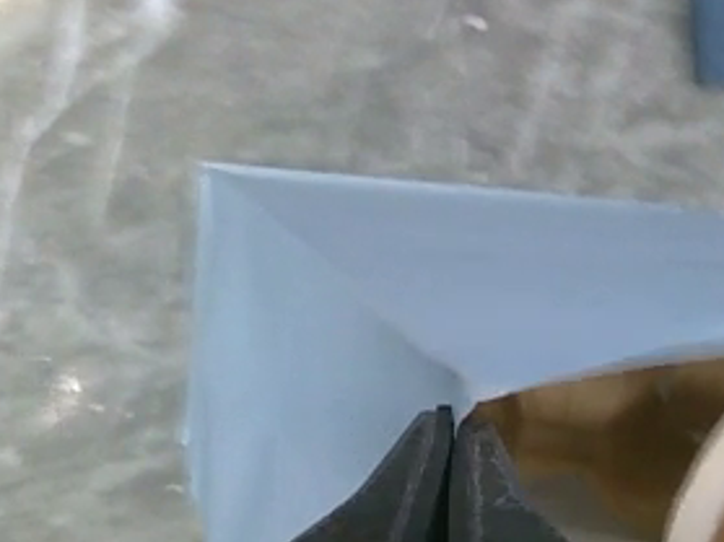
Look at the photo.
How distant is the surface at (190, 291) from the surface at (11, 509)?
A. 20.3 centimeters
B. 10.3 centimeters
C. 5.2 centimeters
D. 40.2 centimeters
B

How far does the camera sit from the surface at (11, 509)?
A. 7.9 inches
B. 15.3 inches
B

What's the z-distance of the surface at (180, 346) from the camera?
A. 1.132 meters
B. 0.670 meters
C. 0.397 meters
C

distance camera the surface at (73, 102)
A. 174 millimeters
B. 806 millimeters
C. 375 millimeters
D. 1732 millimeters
C

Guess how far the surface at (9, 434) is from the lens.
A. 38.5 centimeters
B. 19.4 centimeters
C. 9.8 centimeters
A

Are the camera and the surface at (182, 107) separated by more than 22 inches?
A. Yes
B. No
B

